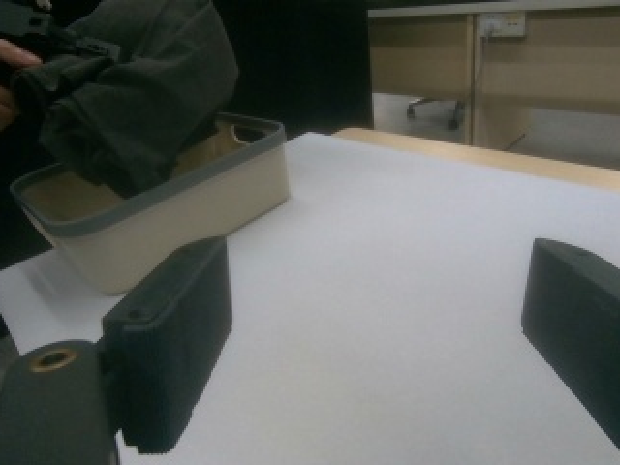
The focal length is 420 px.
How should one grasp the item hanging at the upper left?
Pinch a fold gently but firmly.
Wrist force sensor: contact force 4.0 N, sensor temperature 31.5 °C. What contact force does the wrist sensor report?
4.0 N.
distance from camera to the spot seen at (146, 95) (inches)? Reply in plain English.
Maybe 15.5 inches.
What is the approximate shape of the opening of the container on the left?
A rounded rectangle.
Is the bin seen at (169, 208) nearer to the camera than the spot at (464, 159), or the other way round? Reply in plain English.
The bin seen at (169, 208) is the nearer one.
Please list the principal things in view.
Basket, dark cloth, gripper fingers, white-covered table, part of a hand, wall socket, desk panels.
